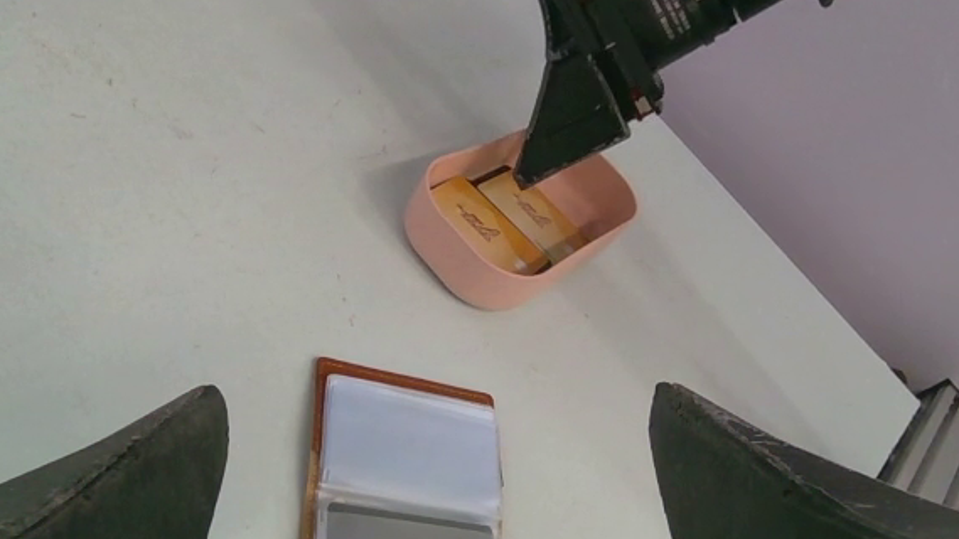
**Question:** How far must I push the gripper forward so the fingertips line up with the pink tray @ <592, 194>, in inches?
**Answer:** 13.3 in.

**Question:** Relative to where the hand is now, is the card holder @ <395, 497> left or right?
**Answer:** Left.

**Question:** Tell me whether the jaws would still fall short of the card holder @ <395, 497> once pushed 2 in along their axis. Return a boolean.
**Answer:** True

**Question:** What lateral correction lines the TCP up with the pink tray, in inches?
**Answer:** Right by 4.5 in.

